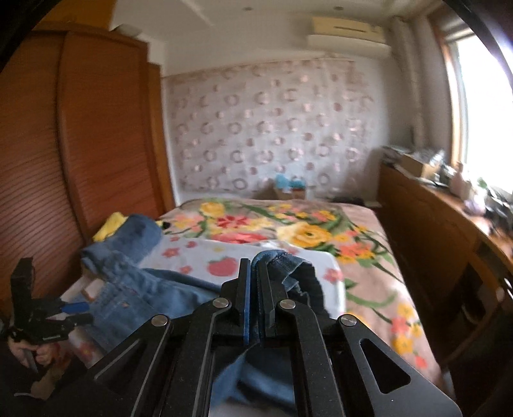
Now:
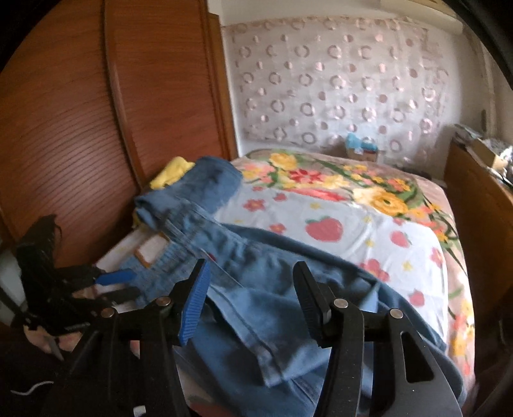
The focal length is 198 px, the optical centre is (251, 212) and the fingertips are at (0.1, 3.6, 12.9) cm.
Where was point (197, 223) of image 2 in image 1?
[124, 268]
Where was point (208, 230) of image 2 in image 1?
[132, 272]
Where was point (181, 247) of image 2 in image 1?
[114, 286]
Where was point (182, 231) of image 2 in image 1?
[114, 274]
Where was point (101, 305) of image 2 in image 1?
[67, 324]
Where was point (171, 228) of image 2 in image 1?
[106, 272]
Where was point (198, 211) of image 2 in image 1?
[124, 259]
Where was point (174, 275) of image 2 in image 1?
[109, 305]
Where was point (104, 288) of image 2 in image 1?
[67, 314]
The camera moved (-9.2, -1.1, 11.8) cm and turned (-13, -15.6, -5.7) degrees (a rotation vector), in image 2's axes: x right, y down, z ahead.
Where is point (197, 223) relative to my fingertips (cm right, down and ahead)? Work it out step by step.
In image 1: (124, 268)
Lens distortion: too large to triangulate
Estimated depth ≈ 34.5 cm
Right of the camera = (x - centre x) · depth / focal length = (197 - 251) · 34.5 / 198 = -9.4 cm
Down from the camera = (y - centre y) · depth / focal length = (223 - 212) · 34.5 / 198 = 1.9 cm
From the fingertips = (right, down, depth) - fingertips = (-9.4, 1.9, 34.5) - (0.1, 3.6, 12.9) = (-9.5, -1.7, 21.6) cm
Between the fingers? no
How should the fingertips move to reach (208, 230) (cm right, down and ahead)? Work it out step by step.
In image 1: (132, 272)
Lens distortion: too large to triangulate
Estimated depth ≈ 34.0 cm
Right of the camera = (x - centre x) · depth / focal length = (208 - 251) · 34.0 / 198 = -7.4 cm
Down from the camera = (y - centre y) · depth / focal length = (230 - 212) · 34.0 / 198 = 3.1 cm
From the fingertips = (right, down, depth) - fingertips = (-7.4, 3.1, 34.0) - (0.1, 3.6, 12.9) = (-7.5, -0.5, 21.1) cm
Between the fingers? no
